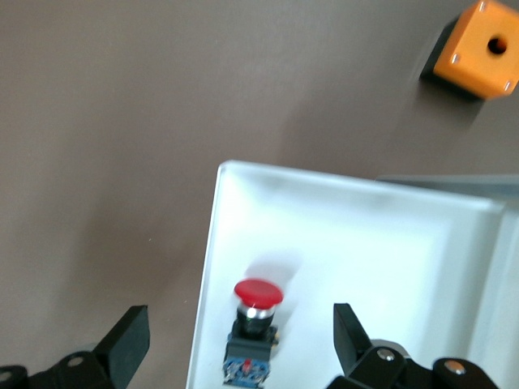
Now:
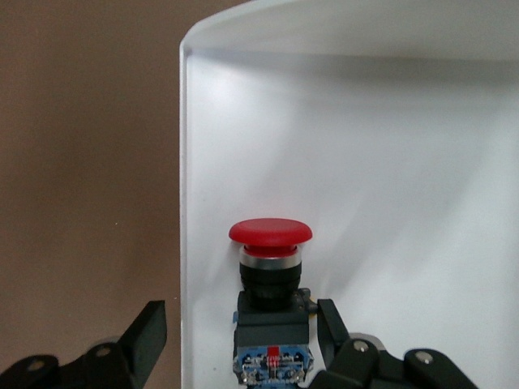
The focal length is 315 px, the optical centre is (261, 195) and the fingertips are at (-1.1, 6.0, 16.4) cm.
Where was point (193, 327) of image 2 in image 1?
[201, 337]
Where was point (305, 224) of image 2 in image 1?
[280, 293]
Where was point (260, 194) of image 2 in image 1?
[256, 268]
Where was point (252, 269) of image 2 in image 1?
[244, 313]
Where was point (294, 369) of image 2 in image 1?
[259, 374]
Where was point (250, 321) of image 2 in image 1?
[237, 341]
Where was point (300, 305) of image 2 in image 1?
[269, 337]
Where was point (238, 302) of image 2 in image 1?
[232, 328]
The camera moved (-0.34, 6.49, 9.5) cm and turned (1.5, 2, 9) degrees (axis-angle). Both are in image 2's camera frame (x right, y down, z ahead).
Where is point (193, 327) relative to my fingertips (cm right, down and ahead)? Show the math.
Match in image 1: (201, 337)
Lens distortion: small
With the camera's turn undone = (201, 337) rotated by (-1.5, -2, -9) degrees = (213, 357)
Parallax in y = 357 - 327 = 30 px
Pixels from centre = 357 - 195 = 162 px
Depth = (focal length · move down - pixels from centre · move ahead) / parallax = (315 · 6.49 - 162 · 9.5) / 30 = (2044.35 - 1539) / 30 = 505.35 / 30 = 16.8 cm
Right of the camera = (x - centre x) · depth / focal length = (193 - 261) · 16.8 / 315 = -3.6 cm
Down from the camera = (y - centre y) · depth / focal length = (327 - 195) · 16.8 / 315 = 7.0 cm
Offset = (right, down, depth) - fingertips = (-3.6, 7.0, 16.8) - (-1.1, 6.0, 16.4) = (-2.5, 1.0, 0.4) cm
Would the fingertips close on that exact spot? maybe
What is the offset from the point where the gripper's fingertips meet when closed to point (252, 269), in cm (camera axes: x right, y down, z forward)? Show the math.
Match in image 1: (244, 313)
Lens distortion: small
With the camera's turn undone = (244, 313) rotated by (-1.5, -2, -9) degrees = (252, 325)
Parallax in y = 325 - 269 = 56 px
Pixels from centre = 325 - 195 = 130 px
Depth = (focal length · move down - pixels from centre · move ahead) / parallax = (315 · 6.49 - 130 · 9.5) / 56 = (2044.35 - 1235) / 56 = 809.35 / 56 = 14.5 cm
Right of the camera = (x - centre x) · depth / focal length = (252 - 261) · 14.5 / 315 = -0.4 cm
Down from the camera = (y - centre y) · depth / focal length = (269 - 195) · 14.5 / 315 = 3.4 cm
Offset = (right, down, depth) - fingertips = (-0.4, 3.4, 14.5) - (-1.1, 6.0, 16.4) = (0.7, -2.6, -1.9) cm
Would the fingertips close on that exact spot? no
